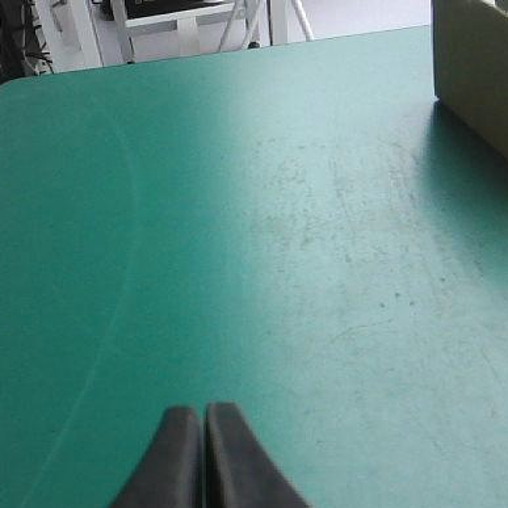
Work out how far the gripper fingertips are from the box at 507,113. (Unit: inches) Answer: 17.3
